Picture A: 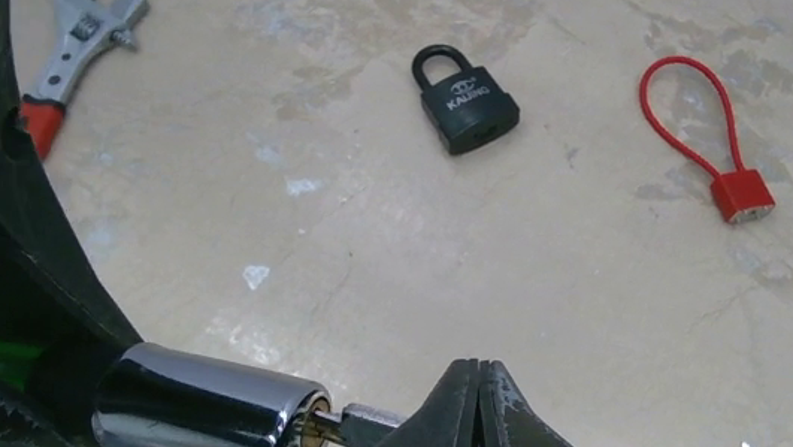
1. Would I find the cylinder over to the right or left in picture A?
left
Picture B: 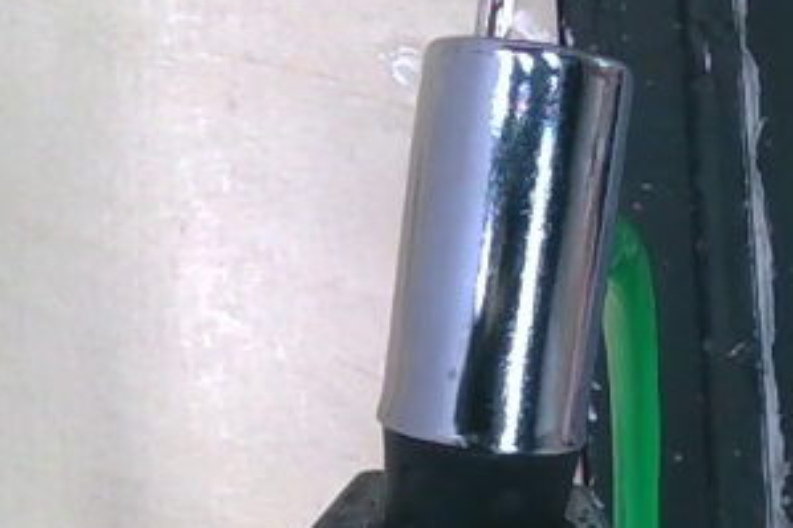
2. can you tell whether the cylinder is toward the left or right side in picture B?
right
